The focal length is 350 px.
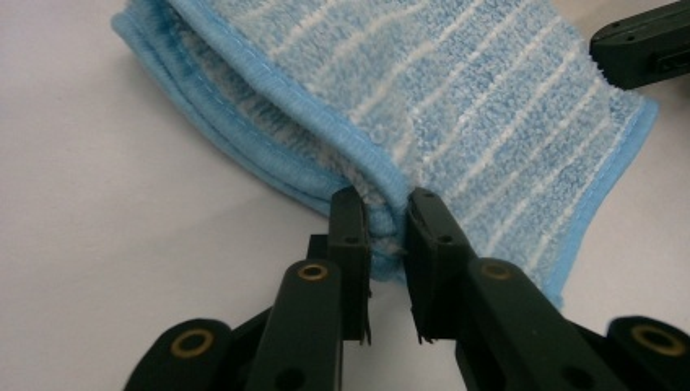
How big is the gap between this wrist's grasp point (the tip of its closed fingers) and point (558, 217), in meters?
0.06

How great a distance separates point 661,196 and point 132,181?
214 mm

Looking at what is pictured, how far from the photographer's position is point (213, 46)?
3.45 inches

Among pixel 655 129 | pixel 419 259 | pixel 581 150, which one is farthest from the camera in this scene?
pixel 655 129

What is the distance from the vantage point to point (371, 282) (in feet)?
0.36

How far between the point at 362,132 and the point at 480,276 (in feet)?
0.15

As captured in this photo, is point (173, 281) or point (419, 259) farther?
point (173, 281)

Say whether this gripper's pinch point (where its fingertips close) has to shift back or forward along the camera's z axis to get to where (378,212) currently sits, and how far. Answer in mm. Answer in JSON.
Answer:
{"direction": "back", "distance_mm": 21}

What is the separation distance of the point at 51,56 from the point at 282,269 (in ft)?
0.35

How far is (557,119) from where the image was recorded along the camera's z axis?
0.435 feet

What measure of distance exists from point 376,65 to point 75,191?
0.328 ft

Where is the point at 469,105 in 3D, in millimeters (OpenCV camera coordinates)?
(43, -31, 122)

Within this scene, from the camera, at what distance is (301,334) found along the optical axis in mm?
54

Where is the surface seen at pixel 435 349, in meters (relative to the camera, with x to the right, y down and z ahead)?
(0.029, 0.050, 0.114)

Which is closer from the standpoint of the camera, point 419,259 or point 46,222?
point 419,259

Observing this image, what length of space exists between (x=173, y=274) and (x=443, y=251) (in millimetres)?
79

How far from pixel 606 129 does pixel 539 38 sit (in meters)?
0.05

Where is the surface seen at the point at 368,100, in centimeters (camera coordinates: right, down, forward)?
(0.6, -2.7, 9.9)

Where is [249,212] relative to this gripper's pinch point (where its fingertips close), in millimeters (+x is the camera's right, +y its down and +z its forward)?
(-41, -2, 2)

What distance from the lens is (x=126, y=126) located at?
0.379ft

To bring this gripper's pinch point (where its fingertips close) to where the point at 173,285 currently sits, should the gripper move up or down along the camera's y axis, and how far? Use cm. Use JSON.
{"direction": "down", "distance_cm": 1.9}

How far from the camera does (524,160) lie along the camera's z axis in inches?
4.76

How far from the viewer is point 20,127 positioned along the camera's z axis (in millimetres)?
108

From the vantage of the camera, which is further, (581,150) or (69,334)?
(581,150)

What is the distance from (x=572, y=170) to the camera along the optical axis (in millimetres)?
129

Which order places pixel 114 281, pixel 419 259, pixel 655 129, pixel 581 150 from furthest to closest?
1. pixel 655 129
2. pixel 581 150
3. pixel 114 281
4. pixel 419 259

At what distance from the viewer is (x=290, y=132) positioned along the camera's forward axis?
0.10 metres
